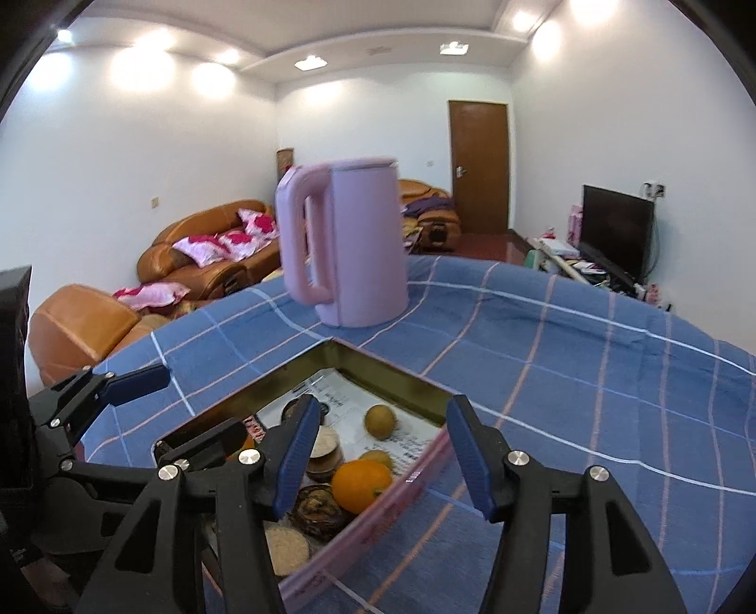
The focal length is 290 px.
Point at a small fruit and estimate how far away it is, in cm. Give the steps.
Location: (379, 418)
Opposite edges: (366, 412), (393, 430)
Size in pixels = sqrt((393 - 366)^2 + (430 - 412)^2) = 32 px
Physical size: about 2.5 cm
Depth = focal length * physical size / size in pixels = 290 * 2.5 / 32 = 22.7 cm
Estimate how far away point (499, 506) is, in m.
0.062
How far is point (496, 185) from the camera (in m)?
3.662
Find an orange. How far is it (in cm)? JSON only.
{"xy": [358, 482], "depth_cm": 14.4}
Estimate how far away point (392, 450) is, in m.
0.211
